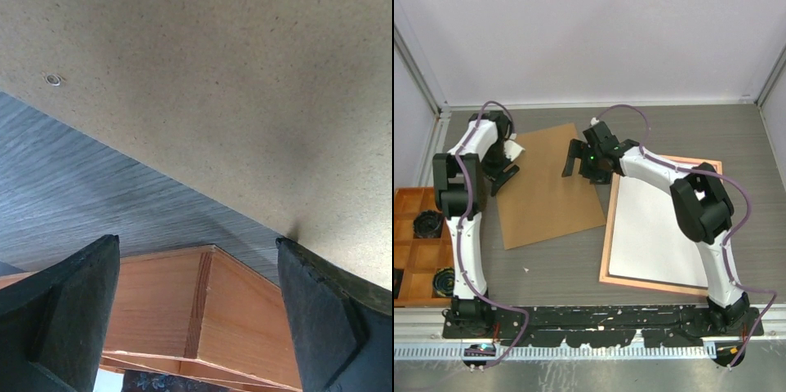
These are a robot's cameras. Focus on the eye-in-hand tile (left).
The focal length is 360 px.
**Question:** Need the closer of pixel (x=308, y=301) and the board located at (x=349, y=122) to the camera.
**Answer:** board located at (x=349, y=122)

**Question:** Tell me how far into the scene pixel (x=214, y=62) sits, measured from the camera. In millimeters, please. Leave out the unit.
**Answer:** 73

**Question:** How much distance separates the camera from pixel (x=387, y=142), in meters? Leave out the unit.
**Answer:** 0.084

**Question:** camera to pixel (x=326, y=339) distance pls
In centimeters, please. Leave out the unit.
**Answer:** 9.1

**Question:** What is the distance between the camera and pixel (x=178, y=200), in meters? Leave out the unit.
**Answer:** 0.128

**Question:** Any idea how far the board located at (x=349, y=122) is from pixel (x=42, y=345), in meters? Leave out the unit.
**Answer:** 0.085

